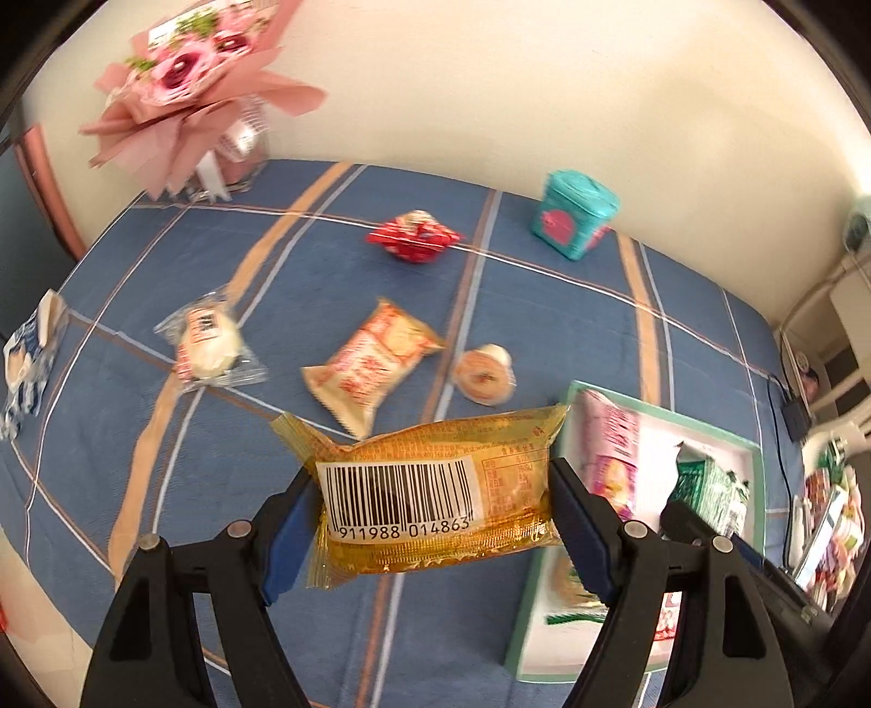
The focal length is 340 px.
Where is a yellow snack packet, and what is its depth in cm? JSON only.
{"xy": [446, 493], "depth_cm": 9.2}
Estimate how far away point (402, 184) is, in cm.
39.4
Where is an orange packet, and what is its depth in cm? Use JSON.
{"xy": [391, 342], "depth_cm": 24.1}
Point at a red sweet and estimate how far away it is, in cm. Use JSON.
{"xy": [412, 237], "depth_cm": 28.9}
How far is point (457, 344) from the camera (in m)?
0.282
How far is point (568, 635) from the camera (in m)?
0.176
